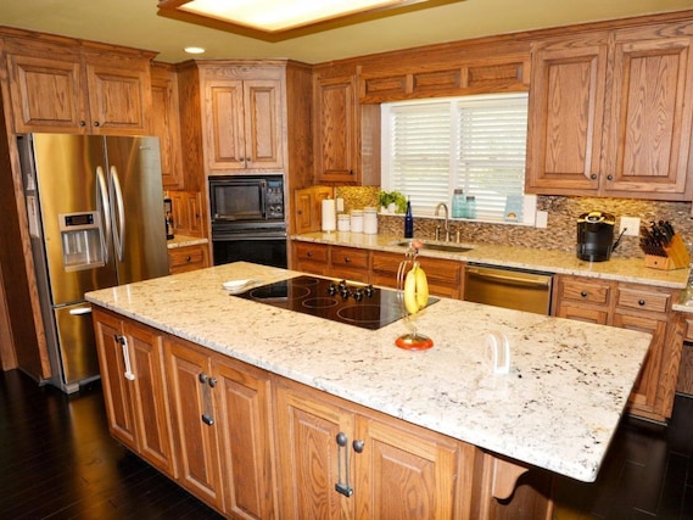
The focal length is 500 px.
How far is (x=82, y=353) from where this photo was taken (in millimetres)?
3543

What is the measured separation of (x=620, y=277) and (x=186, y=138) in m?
3.53

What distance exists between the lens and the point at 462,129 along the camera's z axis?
13.4 feet

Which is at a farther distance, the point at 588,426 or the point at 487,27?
the point at 487,27

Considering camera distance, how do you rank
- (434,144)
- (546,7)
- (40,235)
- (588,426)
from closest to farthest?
1. (588,426)
2. (546,7)
3. (40,235)
4. (434,144)

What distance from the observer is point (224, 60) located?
4.11 meters

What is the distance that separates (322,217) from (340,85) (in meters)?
1.20

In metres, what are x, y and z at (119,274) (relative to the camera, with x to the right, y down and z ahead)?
(-1.60, 0.10, 3.61)

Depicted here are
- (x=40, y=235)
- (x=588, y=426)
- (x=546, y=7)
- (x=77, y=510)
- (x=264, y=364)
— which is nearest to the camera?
(x=588, y=426)

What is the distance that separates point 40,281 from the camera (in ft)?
11.2

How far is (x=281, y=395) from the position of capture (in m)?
1.75

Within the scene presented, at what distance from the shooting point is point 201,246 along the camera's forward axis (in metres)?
4.36

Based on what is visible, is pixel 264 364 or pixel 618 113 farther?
pixel 618 113

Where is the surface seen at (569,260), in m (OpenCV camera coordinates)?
(1.52, 0.00, 3.37)

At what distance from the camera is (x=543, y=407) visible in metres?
1.34

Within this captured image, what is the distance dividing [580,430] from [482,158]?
3.11 m

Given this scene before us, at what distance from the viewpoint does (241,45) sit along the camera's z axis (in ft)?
12.1

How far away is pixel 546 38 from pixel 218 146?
8.63 ft

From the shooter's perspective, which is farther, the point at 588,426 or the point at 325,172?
the point at 325,172

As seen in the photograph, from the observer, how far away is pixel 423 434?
4.52ft

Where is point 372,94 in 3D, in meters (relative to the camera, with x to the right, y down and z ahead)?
(0.21, -1.35, 4.08)

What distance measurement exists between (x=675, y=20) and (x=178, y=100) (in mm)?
3667

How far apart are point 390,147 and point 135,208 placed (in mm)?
2207
